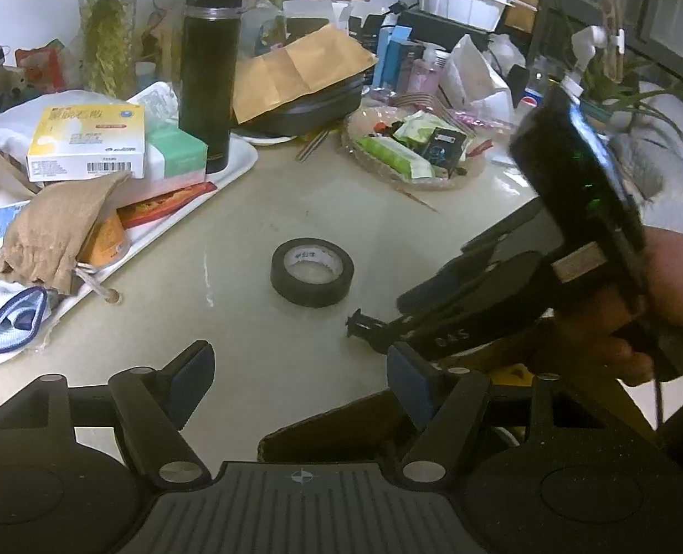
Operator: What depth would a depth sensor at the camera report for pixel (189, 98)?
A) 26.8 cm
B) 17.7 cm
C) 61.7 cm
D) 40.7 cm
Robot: D)
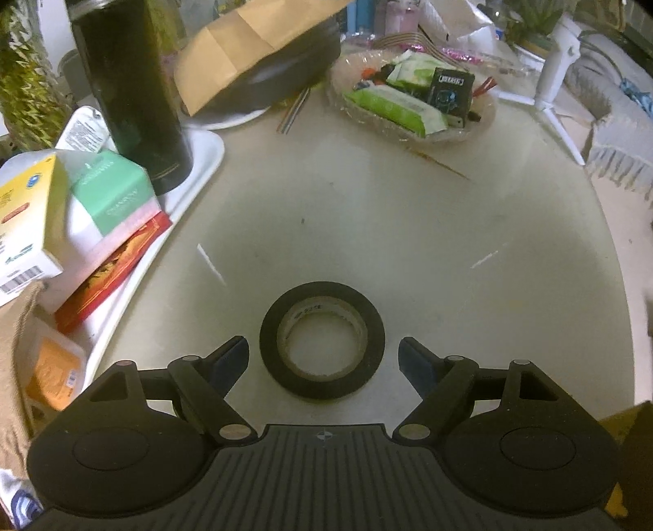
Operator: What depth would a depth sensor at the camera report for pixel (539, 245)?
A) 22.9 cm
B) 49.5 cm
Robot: A)
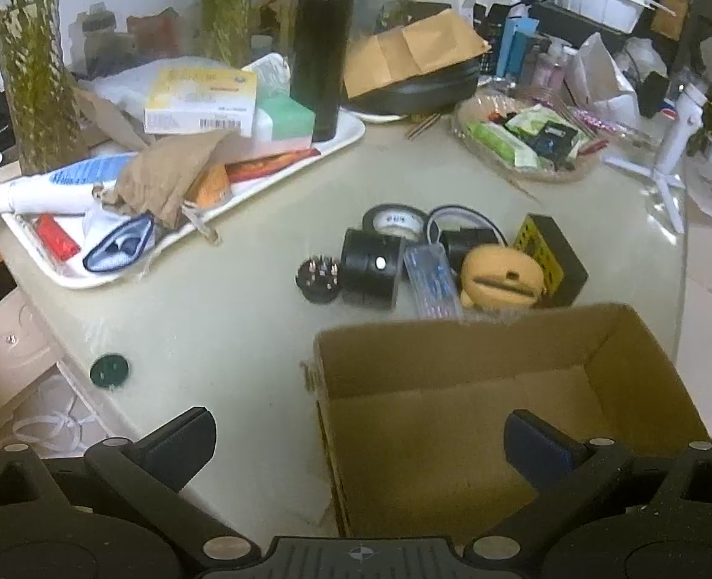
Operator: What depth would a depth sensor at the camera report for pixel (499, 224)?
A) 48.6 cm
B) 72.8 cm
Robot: A)
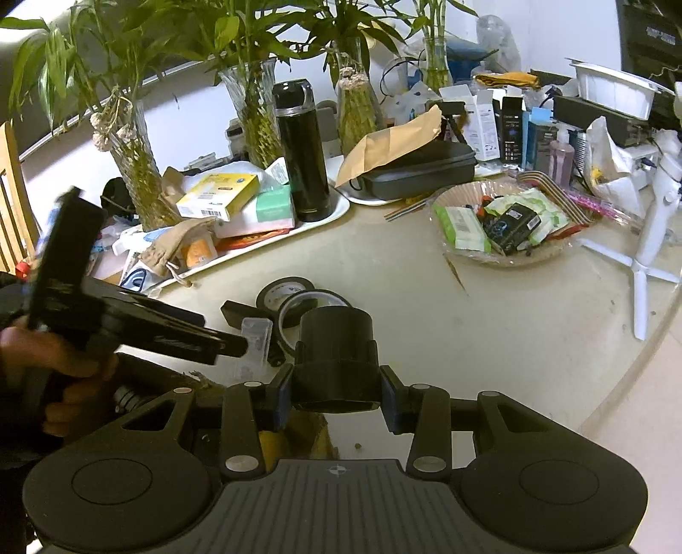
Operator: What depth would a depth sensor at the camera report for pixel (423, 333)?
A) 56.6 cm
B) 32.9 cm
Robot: B)
